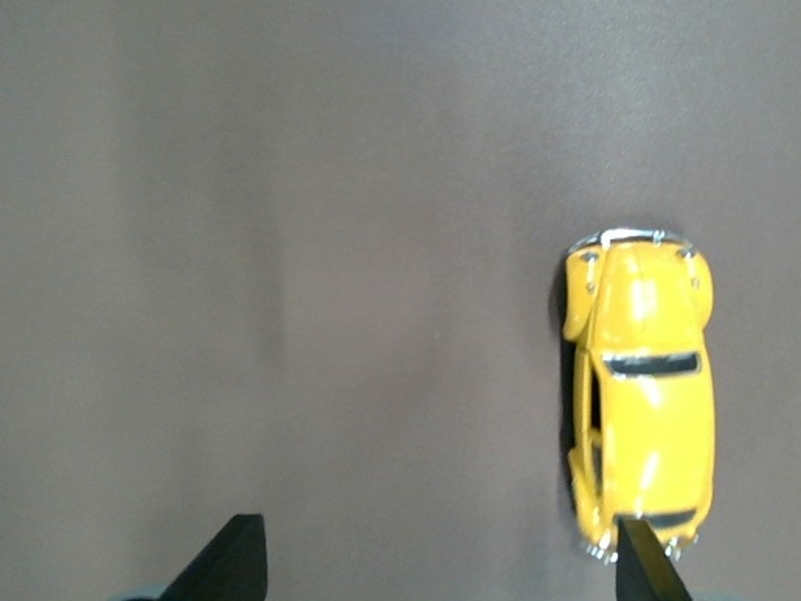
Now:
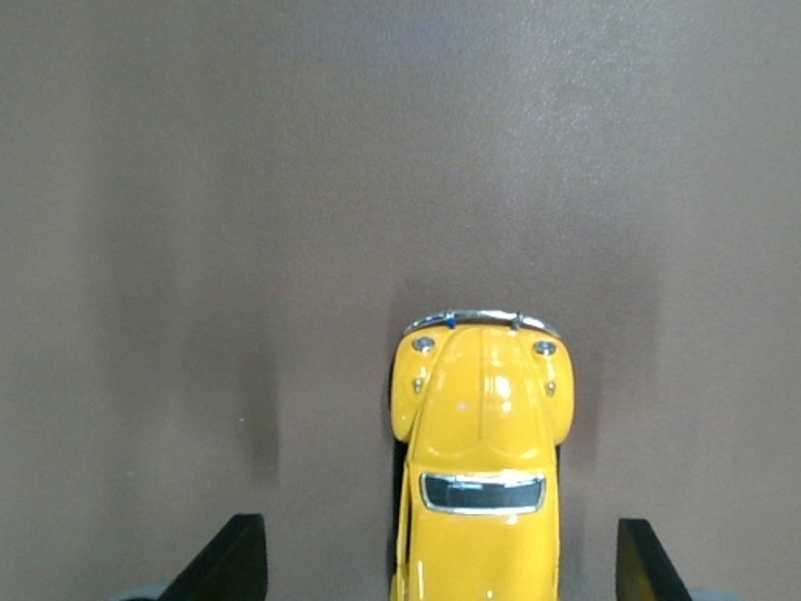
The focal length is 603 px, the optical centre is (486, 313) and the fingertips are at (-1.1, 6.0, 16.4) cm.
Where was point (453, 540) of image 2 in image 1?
[636, 400]
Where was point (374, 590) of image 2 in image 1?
[553, 469]
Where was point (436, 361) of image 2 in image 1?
[602, 268]
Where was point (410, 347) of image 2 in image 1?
[578, 260]
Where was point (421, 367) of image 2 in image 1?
[590, 275]
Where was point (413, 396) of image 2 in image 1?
[587, 298]
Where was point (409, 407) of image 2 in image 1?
[583, 307]
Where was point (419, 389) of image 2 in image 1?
[592, 291]
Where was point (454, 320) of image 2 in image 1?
[607, 240]
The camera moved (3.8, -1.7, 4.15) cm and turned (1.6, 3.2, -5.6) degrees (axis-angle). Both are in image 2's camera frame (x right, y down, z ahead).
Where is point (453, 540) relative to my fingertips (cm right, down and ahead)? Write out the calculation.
Same point in image 1: (636, 400)
Lens distortion: small
With the camera's turn undone = (636, 400) rotated by (-1.6, -3.2, 5.6) degrees = (591, 429)
Shift in x = 591 - 453 = 138 px
Pixels from centre = 591 - 486 = 105 px
Depth = (focal length × move right - pixels from centre × move ahead) / shift = (603 × 3.8 - 105 × 4.15) / 138 = (2291.4 - 435.75) / 138 = 1855.65 / 138 = 13.4 cm
Right of the camera = (x - centre x) × depth / focal length = (453 - 486) × 13.4 / 603 = -0.7 cm
Down from the camera = (y - centre y) × depth / focal length = (540 - 313) × 13.4 / 603 = 5.0 cm
Offset = (right, down, depth) - fingertips = (-0.7, 5.0, 13.4) - (-1.1, 6.0, 16.4) = (0.4, -1.0, -3.0) cm
Between the fingers? maybe
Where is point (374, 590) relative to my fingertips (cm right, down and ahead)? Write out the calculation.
Same point in image 1: (553, 469)
Lens distortion: small
With the camera's turn undone = (553, 469) rotated by (-1.6, -3.2, 5.6) degrees = (503, 491)
Shift in x = 503 - 374 = 129 px
Pixels from centre = 503 - 486 = 17 px
Depth = (focal length × move right - pixels from centre × move ahead) / shift = (603 × 3.8 - 17 × 4.15) / 129 = (2291.4 - 70.55) / 129 = 2220.85 / 129 = 17.2 cm
Right of the camera = (x - centre x) × depth / focal length = (374 - 486) × 17.2 / 603 = -3.2 cm
Down from the camera = (y - centre y) × depth / focal length = (590 - 313) × 17.2 / 603 = 7.9 cm
Offset = (right, down, depth) - fingertips = (-3.2, 7.9, 17.2) - (-1.1, 6.0, 16.4) = (-2.1, 1.9, 0.8) cm
Between the fingers? no
